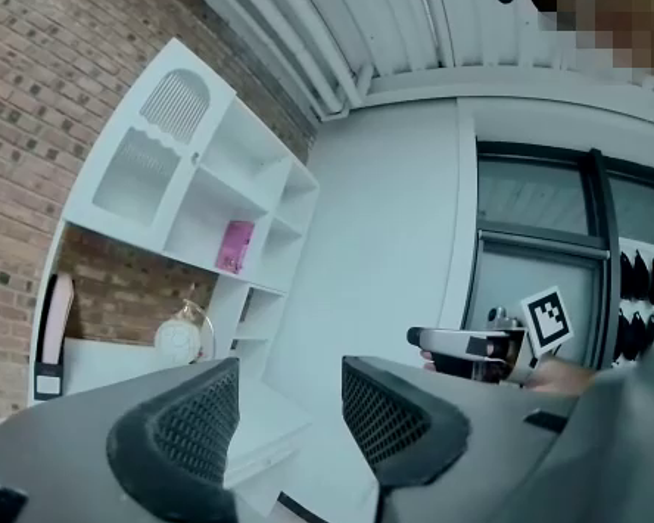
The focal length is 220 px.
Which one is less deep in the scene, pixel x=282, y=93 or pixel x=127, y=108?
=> pixel x=127, y=108
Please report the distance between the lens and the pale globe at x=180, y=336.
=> 50.6cm
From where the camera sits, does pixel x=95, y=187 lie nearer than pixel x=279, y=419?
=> yep
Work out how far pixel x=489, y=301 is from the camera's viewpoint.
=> 118.1cm
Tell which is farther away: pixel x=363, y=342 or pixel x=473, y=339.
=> pixel x=363, y=342
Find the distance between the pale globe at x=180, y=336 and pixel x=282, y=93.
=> 159.3cm
